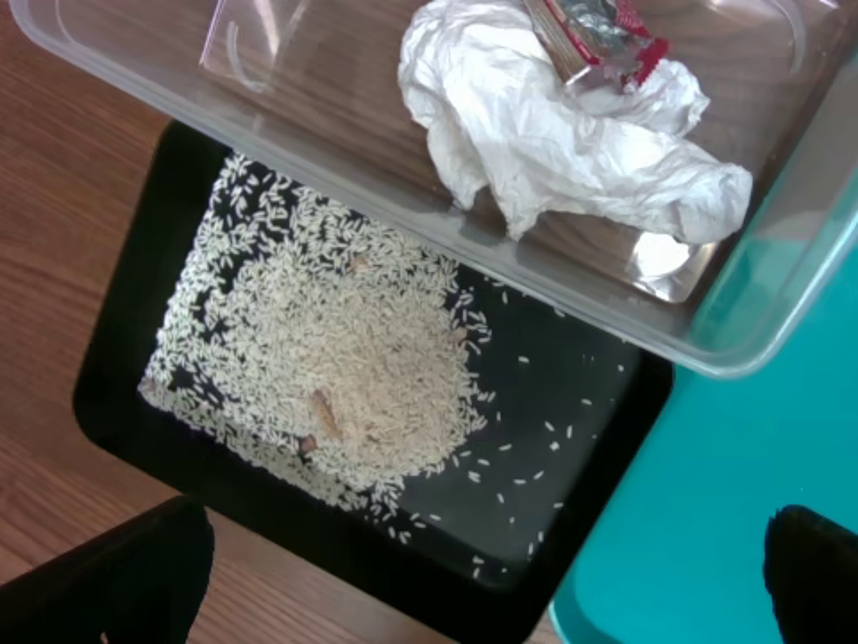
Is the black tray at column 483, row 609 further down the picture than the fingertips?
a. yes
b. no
a
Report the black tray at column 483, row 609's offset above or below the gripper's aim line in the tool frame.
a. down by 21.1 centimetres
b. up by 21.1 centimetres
a
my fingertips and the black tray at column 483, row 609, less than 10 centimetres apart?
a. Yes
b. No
b
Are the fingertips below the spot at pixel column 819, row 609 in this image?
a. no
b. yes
a
